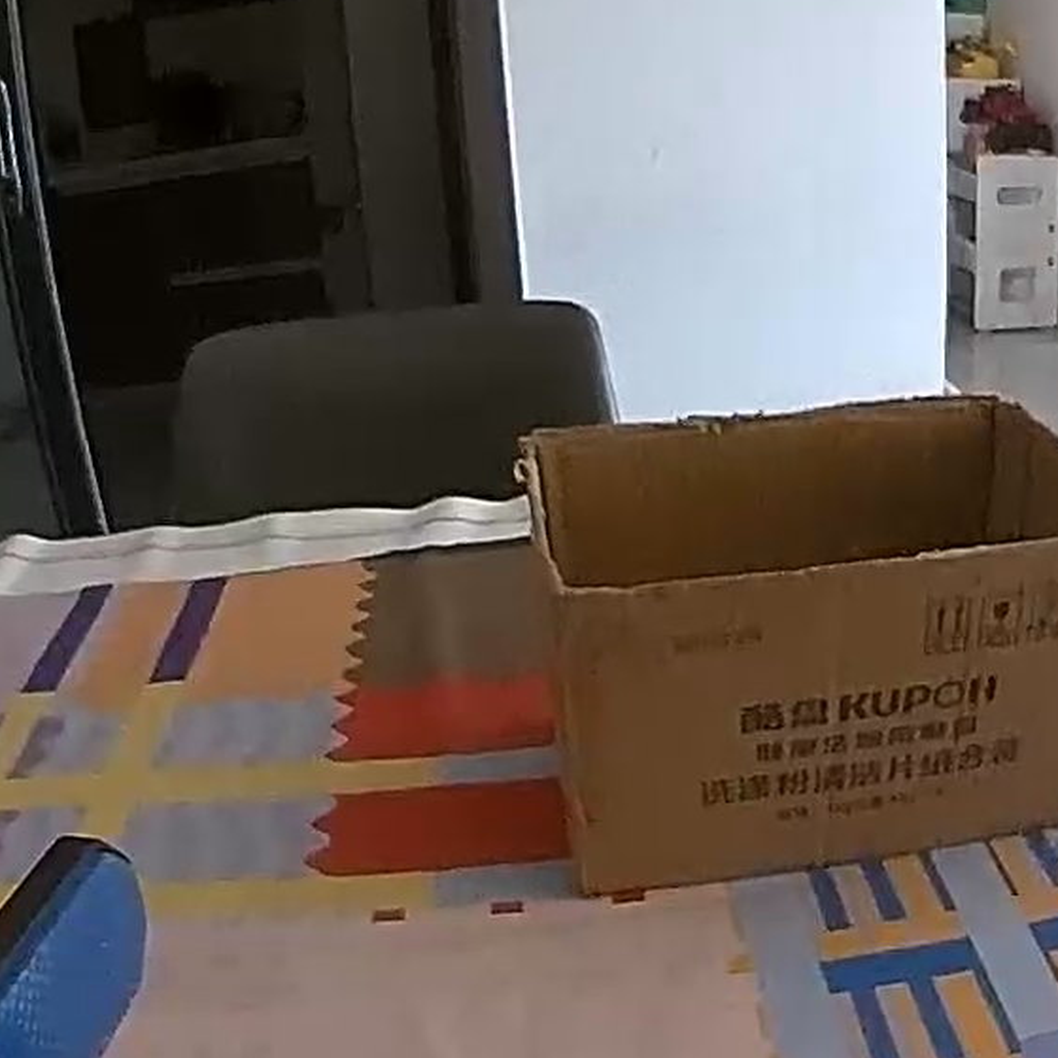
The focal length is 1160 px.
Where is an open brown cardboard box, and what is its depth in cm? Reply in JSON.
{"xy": [832, 639], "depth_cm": 41.6}
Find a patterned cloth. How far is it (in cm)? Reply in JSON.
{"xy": [446, 1041], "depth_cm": 39.7}
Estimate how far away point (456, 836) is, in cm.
50.9
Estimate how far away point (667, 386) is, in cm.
163.5
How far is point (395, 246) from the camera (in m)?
1.719
